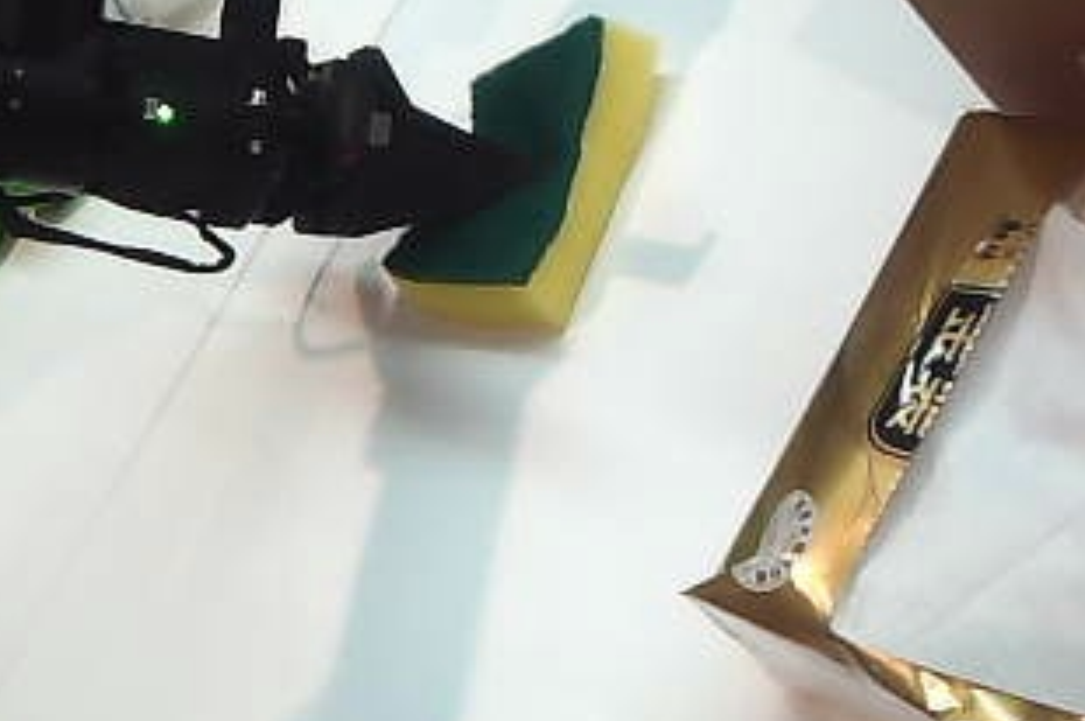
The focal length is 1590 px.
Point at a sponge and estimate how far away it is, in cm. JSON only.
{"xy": [568, 103], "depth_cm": 53.4}
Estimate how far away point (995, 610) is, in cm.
30.7
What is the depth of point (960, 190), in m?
0.358
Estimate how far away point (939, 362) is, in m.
0.334
